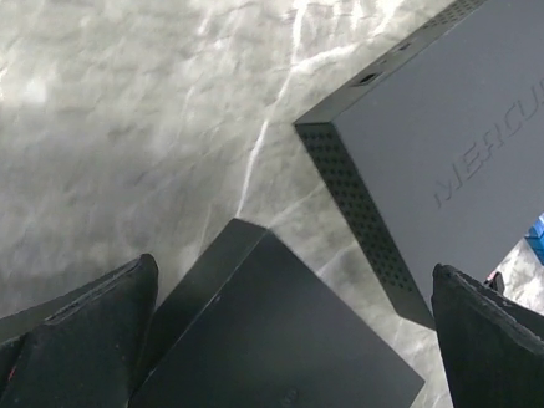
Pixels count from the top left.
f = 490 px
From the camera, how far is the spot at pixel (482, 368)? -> 102 mm
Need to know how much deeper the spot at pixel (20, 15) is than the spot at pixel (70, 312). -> 31 mm
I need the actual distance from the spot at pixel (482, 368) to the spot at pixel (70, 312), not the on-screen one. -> 88 mm
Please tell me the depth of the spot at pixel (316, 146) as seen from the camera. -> 172 mm
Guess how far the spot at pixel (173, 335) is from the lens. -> 139 mm
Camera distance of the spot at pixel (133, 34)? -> 148 mm
